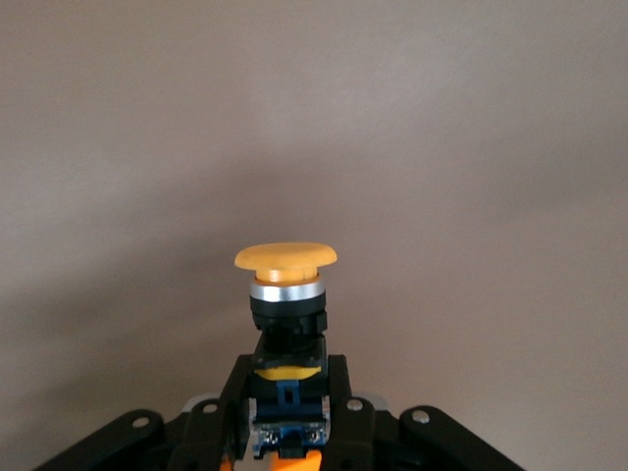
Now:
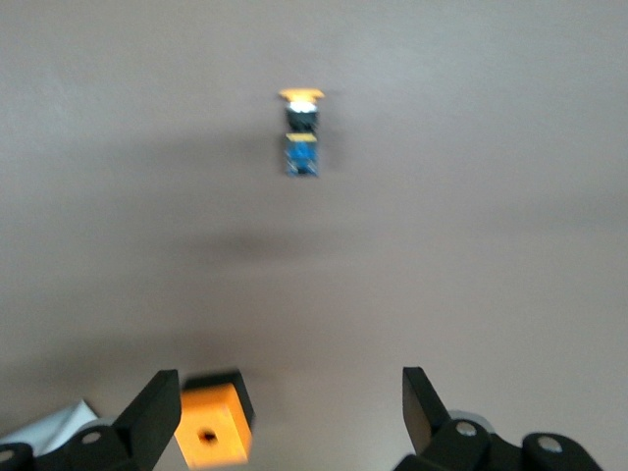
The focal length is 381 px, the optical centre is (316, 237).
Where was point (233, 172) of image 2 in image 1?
[288, 214]
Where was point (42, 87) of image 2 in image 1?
[94, 173]
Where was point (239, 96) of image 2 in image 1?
[283, 139]
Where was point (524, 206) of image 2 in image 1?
[588, 185]
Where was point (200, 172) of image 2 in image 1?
[257, 220]
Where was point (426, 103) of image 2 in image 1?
[467, 106]
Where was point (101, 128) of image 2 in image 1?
[154, 198]
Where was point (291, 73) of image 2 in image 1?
[330, 106]
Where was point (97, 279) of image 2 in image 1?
[172, 347]
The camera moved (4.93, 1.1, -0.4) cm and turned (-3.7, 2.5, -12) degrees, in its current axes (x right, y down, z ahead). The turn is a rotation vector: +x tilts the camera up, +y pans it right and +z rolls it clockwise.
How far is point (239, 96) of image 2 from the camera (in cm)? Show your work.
Same point in image 1: (283, 139)
Lens distortion: small
With the camera's turn undone = (283, 139) rotated by (3.7, -2.5, 12) degrees = (290, 105)
Parallax in x = 290 − 239 = 51 px
Pixels from centre = 290 − 316 = -26 px
Depth = (focal length × move right − pixels from centre × move ahead) / parallax = (381 × 4.93 − (-26) × (-0.4)) / 51 = (1878.33 − 10.4) / 51 = 1867.93 / 51 = 36.6 cm
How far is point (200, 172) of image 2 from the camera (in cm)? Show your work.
Same point in image 1: (257, 220)
Lens distortion: small
With the camera's turn undone = (257, 220) rotated by (3.7, -2.5, 12) degrees = (247, 181)
Parallax in x = 247 − 200 = 47 px
Pixels from centre = 247 − 316 = -69 px
Depth = (focal length × move right − pixels from centre × move ahead) / parallax = (381 × 4.93 − (-69) × (-0.4)) / 47 = (1878.33 − 27.6) / 47 = 1850.73 / 47 = 39.4 cm
